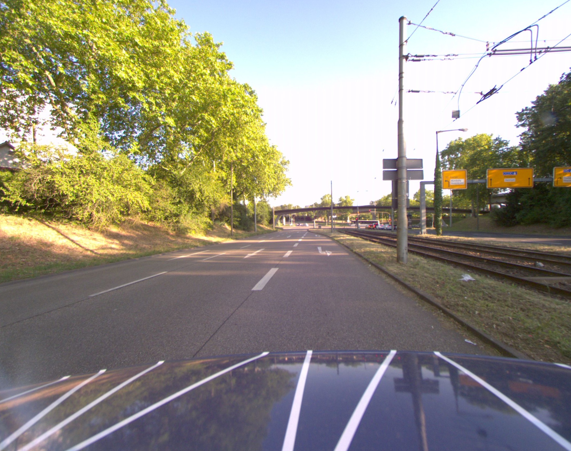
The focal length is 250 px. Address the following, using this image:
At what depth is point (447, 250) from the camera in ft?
42.2

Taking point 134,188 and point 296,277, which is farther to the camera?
point 134,188

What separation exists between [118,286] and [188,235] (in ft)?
61.7

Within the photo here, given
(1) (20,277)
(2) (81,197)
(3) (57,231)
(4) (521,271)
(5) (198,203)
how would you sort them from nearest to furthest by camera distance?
(4) (521,271) → (1) (20,277) → (3) (57,231) → (2) (81,197) → (5) (198,203)

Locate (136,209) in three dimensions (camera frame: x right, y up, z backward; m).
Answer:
(-9.15, 0.97, -16.49)

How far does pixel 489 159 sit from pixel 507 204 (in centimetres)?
771

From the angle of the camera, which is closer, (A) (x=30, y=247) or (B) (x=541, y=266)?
(B) (x=541, y=266)

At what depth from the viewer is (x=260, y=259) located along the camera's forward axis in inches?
485

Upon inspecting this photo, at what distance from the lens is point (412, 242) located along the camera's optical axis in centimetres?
1863

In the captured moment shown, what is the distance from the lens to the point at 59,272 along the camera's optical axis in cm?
1023

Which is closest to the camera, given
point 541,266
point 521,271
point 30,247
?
point 521,271

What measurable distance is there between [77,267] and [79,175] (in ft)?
23.6

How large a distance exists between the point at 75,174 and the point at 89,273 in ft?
24.7

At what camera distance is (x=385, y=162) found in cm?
796

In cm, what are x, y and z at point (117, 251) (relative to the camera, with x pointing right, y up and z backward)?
(-961, -154, -1548)

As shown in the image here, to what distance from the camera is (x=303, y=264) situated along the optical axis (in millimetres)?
10119

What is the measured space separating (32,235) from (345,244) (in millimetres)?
17265

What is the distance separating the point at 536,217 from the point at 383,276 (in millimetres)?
39625

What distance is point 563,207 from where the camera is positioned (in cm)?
2835

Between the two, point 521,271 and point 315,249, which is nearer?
point 521,271

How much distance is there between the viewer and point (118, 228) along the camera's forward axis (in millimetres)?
19428

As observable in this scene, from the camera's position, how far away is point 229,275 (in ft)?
28.8

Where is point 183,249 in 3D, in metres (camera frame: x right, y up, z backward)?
(-7.08, -1.73, -18.31)
